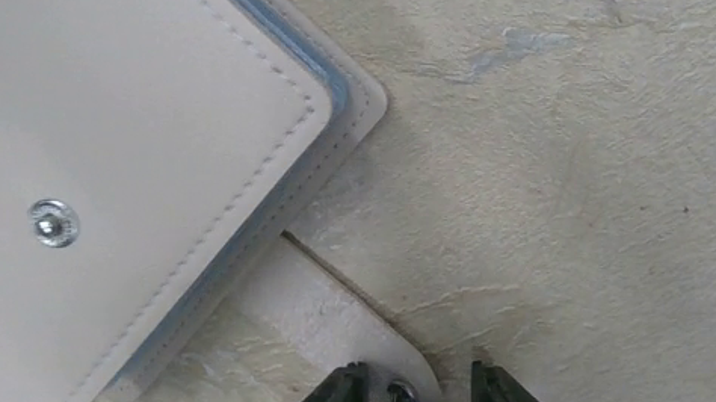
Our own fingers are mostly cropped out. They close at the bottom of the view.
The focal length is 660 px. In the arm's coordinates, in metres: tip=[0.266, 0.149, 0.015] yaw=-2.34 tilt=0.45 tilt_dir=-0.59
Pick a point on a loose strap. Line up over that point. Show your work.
Loose strap: at (358, 321)
Where the gripper would land: (421, 377)
Error right in the image ≈ -0.015 m
Error up in the image ≈ 0.014 m
Image right, in the arm's axes = (cos(yaw), sin(yaw)) = (cos(-2.34), sin(-2.34)) = (-0.696, -0.718)
Image up, in the arm's axes = (-sin(yaw), cos(yaw)) = (0.718, -0.696)
Move = error right × image right + error up × image up = -0.015 × (-0.696, -0.718) + 0.014 × (0.718, -0.696) = (0.020, 0.001) m
Goal = tip + move = (0.266, 0.149) + (0.020, 0.001) = (0.286, 0.150) m
Distance to move = √(0.020² + 0.001²) = 0.02002 m
Lined up to begin with (within 0.02 m)? 0.02002 ≥ 0.02, so no
